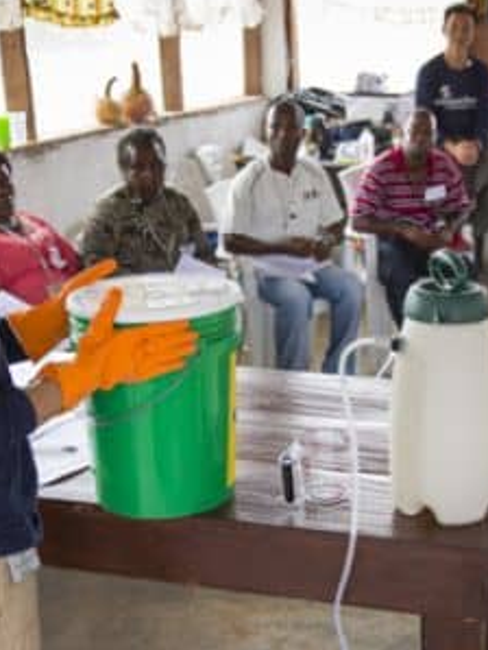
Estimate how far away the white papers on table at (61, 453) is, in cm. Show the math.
Edge pixels: (56, 418), (66, 481)
True span ≈ 10.6 cm
Span in the image = √((66 − 56)² + (481 − 418)²) = 64 px
Focal length ≈ 980 px
Distance from the camera = focal length × true span ÷ span in the image = 980 × 10.6 ÷ 64 = 162.3 cm
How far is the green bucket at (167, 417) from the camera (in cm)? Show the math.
Edge pixels: (154, 274), (154, 520)
True span ≈ 33.7 cm
Span in the image = 520 − 274 = 246 px
Distance from the camera = focal length × true span ÷ span in the image = 980 × 33.7 ÷ 246 = 134.3 cm
